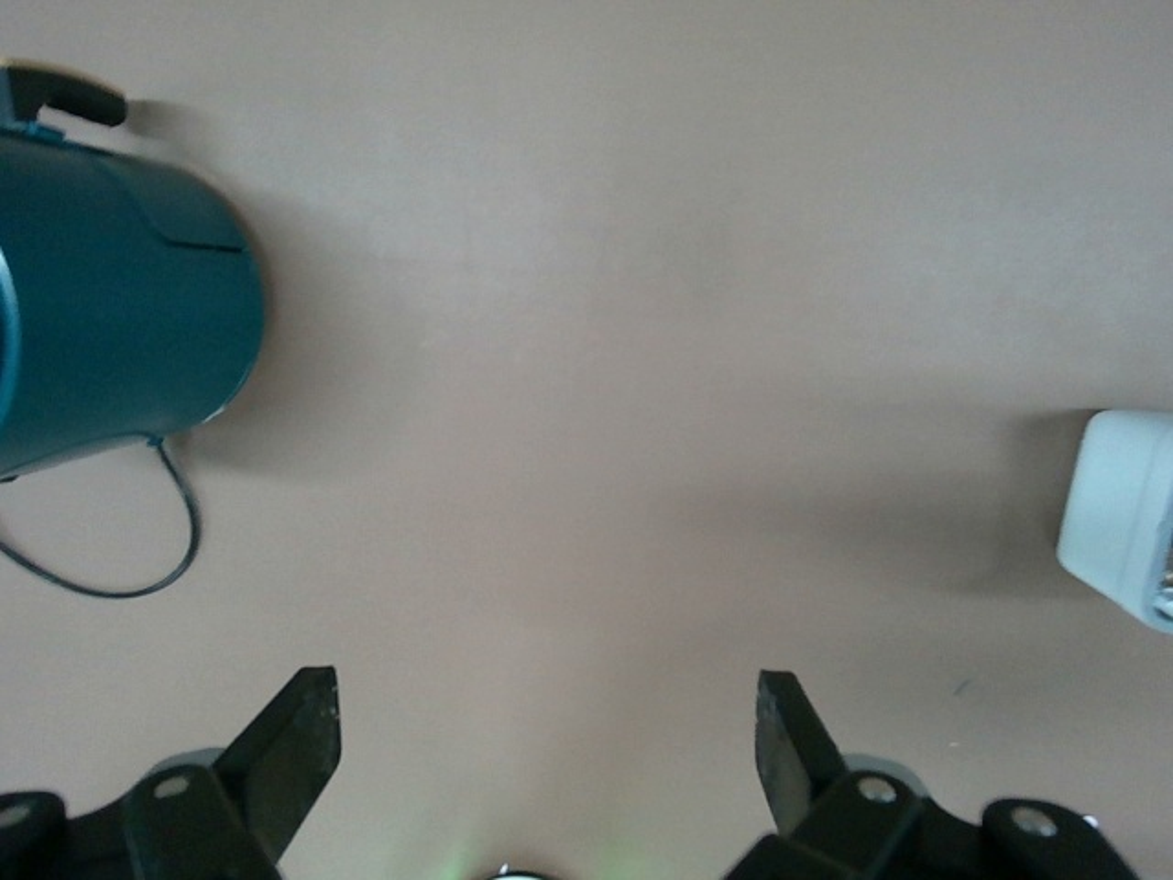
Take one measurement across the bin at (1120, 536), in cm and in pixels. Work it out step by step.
True size ≈ 14.7 cm
Edges: (1114, 411), (1114, 602)
Size in the image = 602 - 411 = 191 px
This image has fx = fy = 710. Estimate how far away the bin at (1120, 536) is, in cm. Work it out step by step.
Distance from the camera = focal length × true size / size in the image = 710 × 14.7 / 191 = 54.6 cm
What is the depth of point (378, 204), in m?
0.581
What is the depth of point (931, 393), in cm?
58.8
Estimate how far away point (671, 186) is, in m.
0.566
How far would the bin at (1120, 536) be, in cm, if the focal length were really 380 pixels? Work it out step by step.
Distance from the camera = focal length × true size / size in the image = 380 × 14.7 / 191 = 29.2 cm
